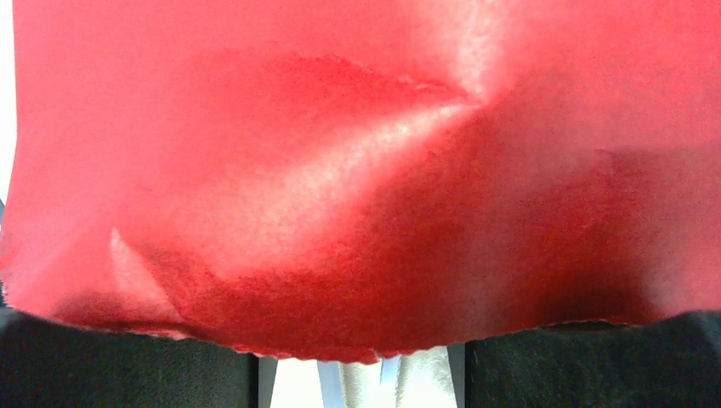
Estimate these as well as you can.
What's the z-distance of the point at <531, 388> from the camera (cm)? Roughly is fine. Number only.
6
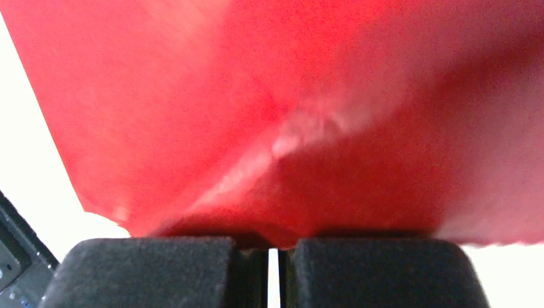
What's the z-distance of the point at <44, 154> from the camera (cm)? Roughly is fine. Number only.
21
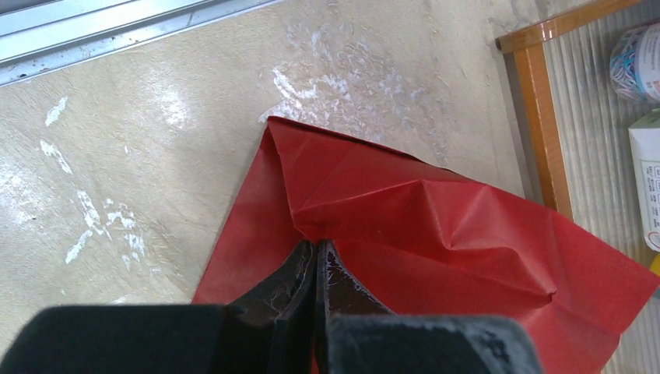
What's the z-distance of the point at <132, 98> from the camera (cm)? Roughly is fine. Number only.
16
